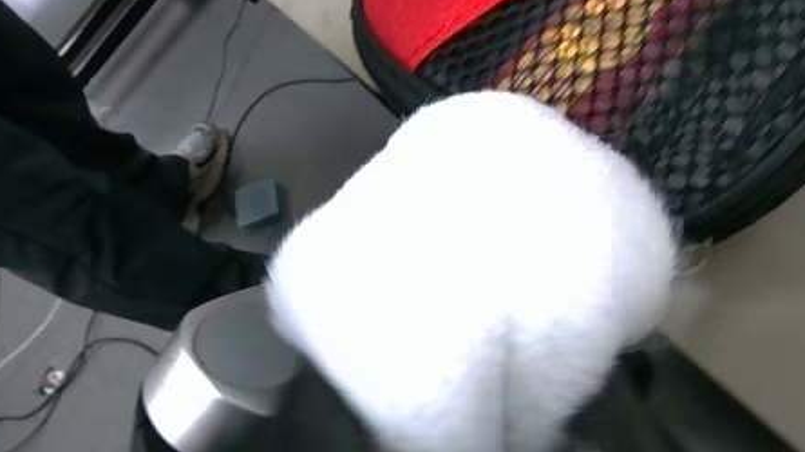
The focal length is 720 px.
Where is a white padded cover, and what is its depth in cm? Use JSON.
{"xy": [469, 369], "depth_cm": 6.2}
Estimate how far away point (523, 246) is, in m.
0.064
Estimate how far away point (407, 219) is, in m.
0.066
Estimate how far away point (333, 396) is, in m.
0.066
